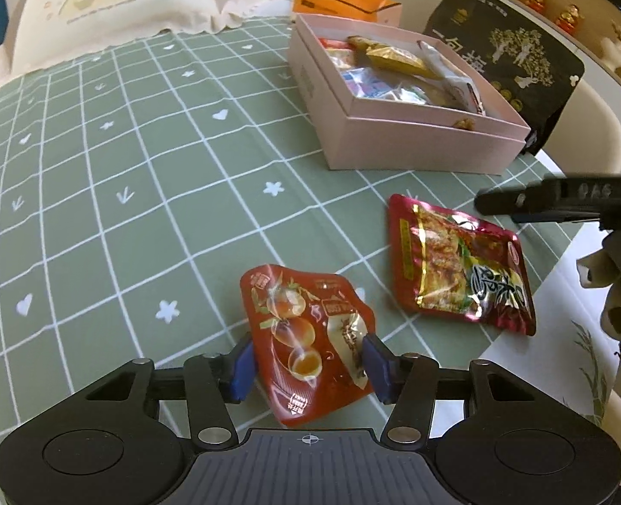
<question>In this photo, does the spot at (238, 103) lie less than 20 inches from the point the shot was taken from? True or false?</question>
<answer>true</answer>
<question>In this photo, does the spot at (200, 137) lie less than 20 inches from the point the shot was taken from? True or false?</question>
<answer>true</answer>
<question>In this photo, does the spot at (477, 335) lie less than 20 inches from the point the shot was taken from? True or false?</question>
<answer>true</answer>
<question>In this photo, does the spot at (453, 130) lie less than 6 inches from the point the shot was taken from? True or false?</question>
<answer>false</answer>
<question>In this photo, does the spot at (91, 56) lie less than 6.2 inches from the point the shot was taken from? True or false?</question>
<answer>false</answer>
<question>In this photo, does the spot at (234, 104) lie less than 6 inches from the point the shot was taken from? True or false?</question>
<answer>false</answer>
